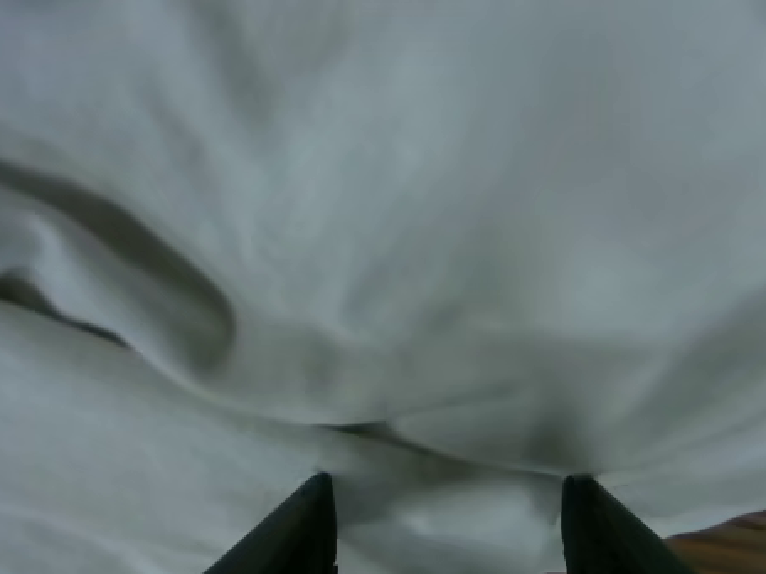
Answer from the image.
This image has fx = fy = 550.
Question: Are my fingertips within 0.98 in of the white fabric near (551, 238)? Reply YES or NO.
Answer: NO

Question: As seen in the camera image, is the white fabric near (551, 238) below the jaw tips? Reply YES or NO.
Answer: NO

